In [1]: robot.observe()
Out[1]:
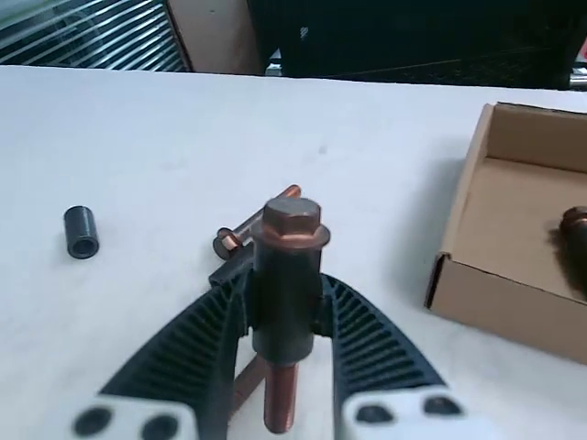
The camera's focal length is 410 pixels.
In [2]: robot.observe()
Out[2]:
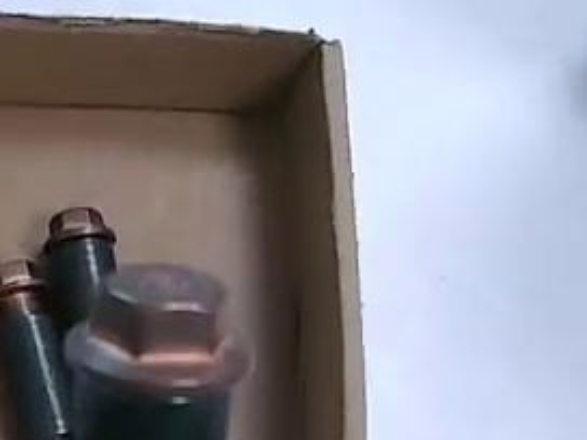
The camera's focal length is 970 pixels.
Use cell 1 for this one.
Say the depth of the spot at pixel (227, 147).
Roughly 0.366 meters.
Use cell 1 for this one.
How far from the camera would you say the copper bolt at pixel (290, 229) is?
Roughly 0.116 meters.
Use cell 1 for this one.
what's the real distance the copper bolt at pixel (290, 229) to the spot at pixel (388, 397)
Roughly 0.052 meters.
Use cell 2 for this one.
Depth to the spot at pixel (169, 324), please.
Roughly 0.113 meters.
